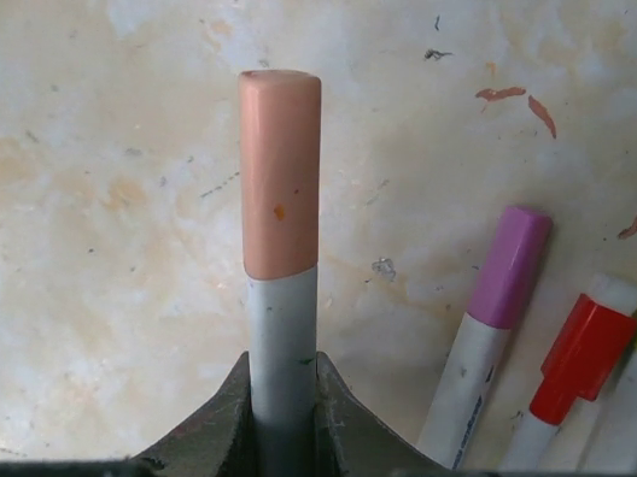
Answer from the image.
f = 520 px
Q: To touch the small brown pen cap at pixel (279,93), would the camera have to travel farther than the pink cap at pixel (507,271) is from it?
A: no
Q: If a robot mixed up left and right and fetched what it thought was the right one of the small brown pen cap at pixel (279,93) and the pink cap at pixel (507,271) in this image, which would it bring, the small brown pen cap at pixel (279,93) or the pink cap at pixel (507,271)?
A: the small brown pen cap
Q: Should the photographer's focus distance for the pink cap at pixel (507,271) be set nearer or farther compared with that for the small brown pen cap at pixel (279,93)?
A: farther
Q: Moving your eyes upward from the bottom of the picture, which do you hit first: the small brown pen cap at pixel (279,93) or the pink cap at pixel (507,271)?
A: the pink cap
Q: If this photo were flipped horizontally, which side would the pink cap at pixel (507,271) be on, right or left?
A: left
